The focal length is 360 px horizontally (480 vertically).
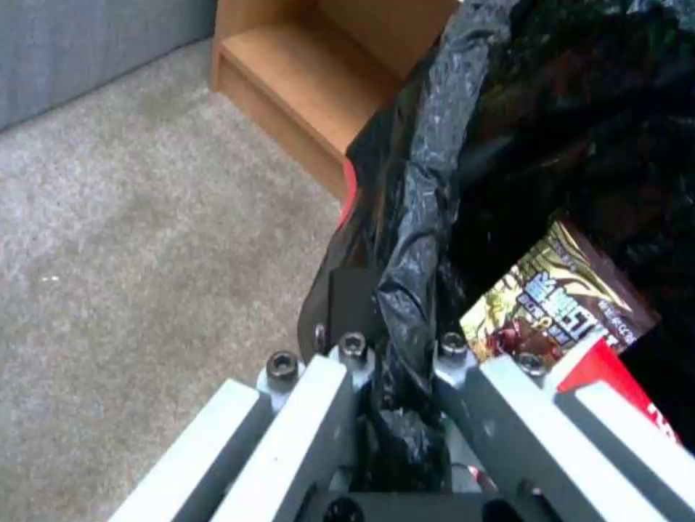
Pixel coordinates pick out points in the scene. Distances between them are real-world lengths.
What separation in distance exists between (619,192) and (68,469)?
1.423 ft

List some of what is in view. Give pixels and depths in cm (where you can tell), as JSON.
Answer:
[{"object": "red cup", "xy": [616, 378]}, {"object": "brown-gold snack wrapper", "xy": [558, 296], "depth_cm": 23.3}]

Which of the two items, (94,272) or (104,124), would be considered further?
(104,124)

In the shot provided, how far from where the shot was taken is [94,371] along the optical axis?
0.32 meters

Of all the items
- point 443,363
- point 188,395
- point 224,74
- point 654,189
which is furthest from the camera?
point 224,74

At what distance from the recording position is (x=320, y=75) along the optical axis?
605 mm

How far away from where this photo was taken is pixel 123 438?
30.9cm

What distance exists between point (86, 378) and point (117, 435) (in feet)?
0.17

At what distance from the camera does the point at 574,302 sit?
229 millimetres

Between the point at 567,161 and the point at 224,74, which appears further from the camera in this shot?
the point at 224,74

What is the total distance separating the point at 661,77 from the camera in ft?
0.59

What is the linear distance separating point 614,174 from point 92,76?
0.57 m

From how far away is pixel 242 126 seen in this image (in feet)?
1.85

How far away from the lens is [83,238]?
0.38 m

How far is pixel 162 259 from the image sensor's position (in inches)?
15.90

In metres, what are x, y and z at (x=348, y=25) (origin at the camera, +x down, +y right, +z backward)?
(-0.366, 0.003, -0.730)

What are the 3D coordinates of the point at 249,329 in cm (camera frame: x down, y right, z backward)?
(5.9, -11.3, -40.7)

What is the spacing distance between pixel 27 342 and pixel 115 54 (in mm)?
309
